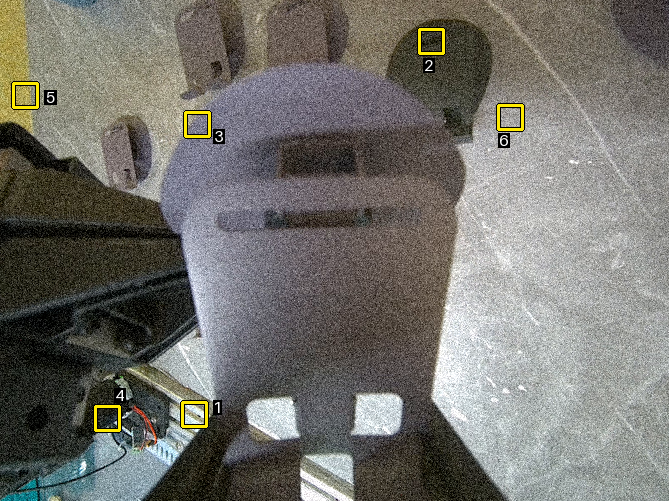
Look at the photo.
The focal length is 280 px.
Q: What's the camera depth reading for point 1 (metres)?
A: ~0.408m.
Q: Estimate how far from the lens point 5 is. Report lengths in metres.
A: ~0.472m.
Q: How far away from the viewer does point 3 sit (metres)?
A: ~0.058m.
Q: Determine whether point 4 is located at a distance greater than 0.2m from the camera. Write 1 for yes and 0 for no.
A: 1
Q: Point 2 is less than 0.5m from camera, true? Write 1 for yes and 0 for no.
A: 1
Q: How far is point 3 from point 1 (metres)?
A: ~0.468m.
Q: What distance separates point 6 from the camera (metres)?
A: ~0.232m.
